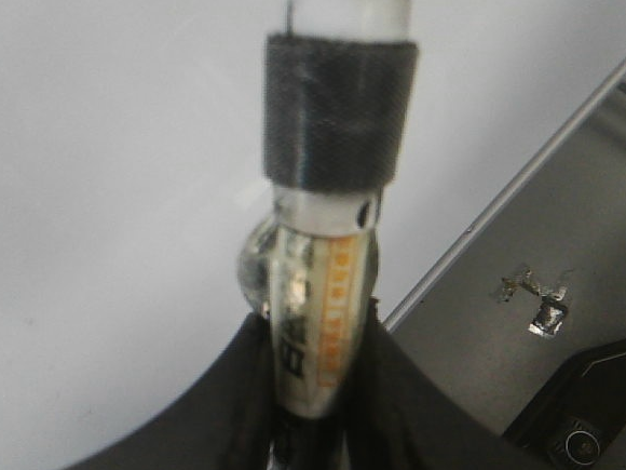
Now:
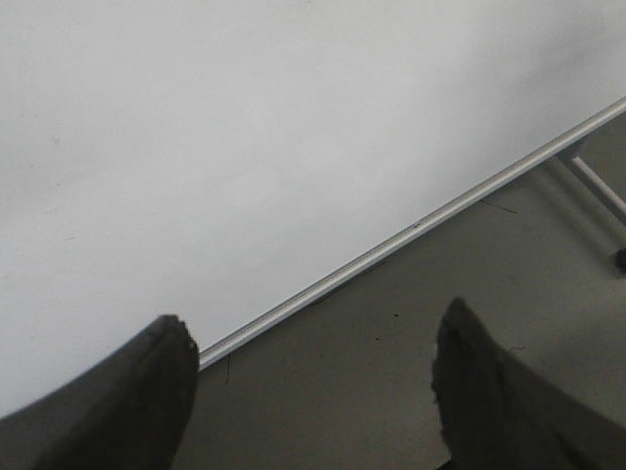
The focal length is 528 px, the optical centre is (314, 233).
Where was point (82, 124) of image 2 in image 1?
[61, 288]
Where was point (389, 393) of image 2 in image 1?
[449, 354]
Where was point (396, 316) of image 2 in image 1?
hidden
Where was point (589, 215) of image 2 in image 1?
[609, 109]
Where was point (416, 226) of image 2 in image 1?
[466, 231]
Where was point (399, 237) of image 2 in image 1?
[452, 249]
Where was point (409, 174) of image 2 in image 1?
[449, 182]
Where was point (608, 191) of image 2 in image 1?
[625, 81]
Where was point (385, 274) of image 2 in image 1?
hidden
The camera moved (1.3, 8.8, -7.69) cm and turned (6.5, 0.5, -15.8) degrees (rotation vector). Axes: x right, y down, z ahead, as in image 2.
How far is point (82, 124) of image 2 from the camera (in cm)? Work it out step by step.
In image 1: (61, 288)
Lens distortion: small
Without the rotation = (61, 288) rotated by (-6.5, -0.5, 15.8) degrees = (39, 276)
Parallax in y = 276 − 124 = 152 px
Pixels from centre = 276 − 233 = 43 px
Depth = (focal length × move down − pixels from centre × move ahead) / parallax = (528 × 8.8 − 43 × (-7.69)) / 152 = (4646.4 − (-330.67)) / 152 = 4977.07 / 152 = 32.7 cm
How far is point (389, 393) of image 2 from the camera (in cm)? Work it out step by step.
In image 1: (449, 354)
Lens distortion: small
Without the rotation = (449, 354) rotated by (-6.5, -0.5, 15.8) degrees = (401, 451)
Parallax in y = 451 − 393 = 58 px
Pixels from centre = 451 − 233 = 218 px
Depth = (focal length × move down − pixels from centre × move ahead) / parallax = (528 × 8.8 − 218 × (-7.69)) / 58 = (4646.4 − (-1676.42)) / 58 = 6322.82 / 58 = 109.0 cm
